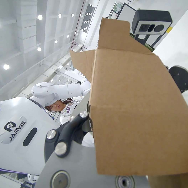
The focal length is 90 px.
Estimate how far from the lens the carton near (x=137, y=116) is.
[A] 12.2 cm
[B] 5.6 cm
B

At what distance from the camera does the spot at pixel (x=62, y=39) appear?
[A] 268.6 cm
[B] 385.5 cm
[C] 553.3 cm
C

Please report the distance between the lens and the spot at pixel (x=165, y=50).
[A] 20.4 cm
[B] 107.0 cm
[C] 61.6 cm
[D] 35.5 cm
D

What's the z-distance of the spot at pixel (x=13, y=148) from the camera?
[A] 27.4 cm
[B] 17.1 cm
A

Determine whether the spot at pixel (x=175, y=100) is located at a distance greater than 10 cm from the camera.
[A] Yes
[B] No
B

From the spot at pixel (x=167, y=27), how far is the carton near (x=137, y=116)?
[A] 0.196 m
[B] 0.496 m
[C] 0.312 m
A

